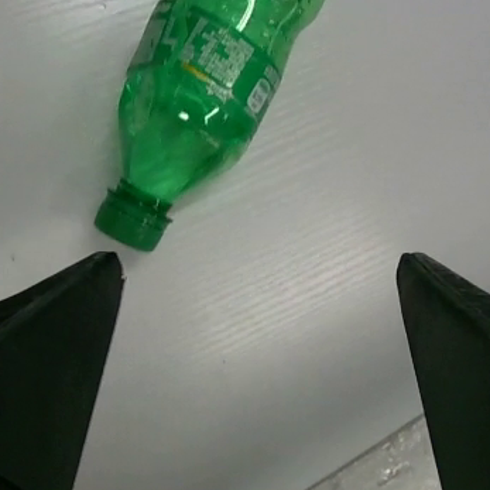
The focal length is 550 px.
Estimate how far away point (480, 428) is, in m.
0.091
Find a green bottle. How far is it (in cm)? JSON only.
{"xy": [206, 68], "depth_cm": 21.9}
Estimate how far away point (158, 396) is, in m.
0.281
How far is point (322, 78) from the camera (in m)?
0.300
